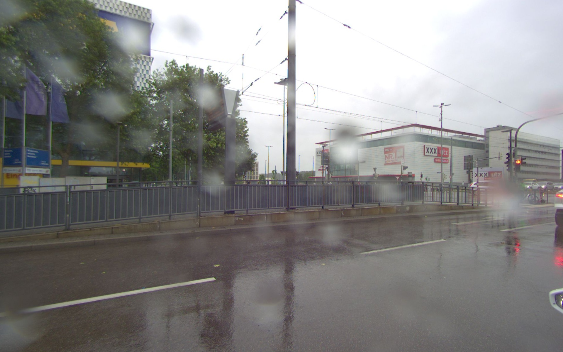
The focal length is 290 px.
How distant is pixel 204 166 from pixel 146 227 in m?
32.3

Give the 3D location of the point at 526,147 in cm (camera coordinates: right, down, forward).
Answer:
(1680, -201, 1995)

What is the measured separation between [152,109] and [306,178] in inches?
1289

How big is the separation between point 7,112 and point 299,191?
30.7m

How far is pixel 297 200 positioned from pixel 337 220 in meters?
1.47

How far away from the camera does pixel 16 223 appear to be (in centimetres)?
591

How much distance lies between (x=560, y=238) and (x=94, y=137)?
43.3 m

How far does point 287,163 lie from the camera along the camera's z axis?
32.2 feet

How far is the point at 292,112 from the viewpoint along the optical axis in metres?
9.86

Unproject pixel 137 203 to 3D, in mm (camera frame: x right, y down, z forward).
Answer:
(-3545, 598, 6990)

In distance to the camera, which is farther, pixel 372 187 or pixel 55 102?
pixel 55 102

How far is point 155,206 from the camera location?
7255mm

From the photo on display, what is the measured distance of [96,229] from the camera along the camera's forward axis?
21.2ft

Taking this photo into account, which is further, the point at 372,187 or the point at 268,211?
the point at 372,187

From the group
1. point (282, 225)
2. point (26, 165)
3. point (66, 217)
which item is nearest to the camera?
point (66, 217)

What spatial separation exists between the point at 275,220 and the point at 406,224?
636 centimetres

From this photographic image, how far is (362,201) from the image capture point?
444 inches

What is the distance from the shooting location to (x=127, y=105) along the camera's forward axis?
2908 centimetres

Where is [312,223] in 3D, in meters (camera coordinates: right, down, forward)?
(0.88, 1.36, 8.95)

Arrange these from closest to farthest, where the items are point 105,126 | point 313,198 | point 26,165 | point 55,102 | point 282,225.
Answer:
point 282,225
point 313,198
point 26,165
point 55,102
point 105,126

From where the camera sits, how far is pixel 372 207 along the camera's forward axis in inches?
438

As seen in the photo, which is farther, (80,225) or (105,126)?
(105,126)

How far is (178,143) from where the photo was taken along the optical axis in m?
37.7
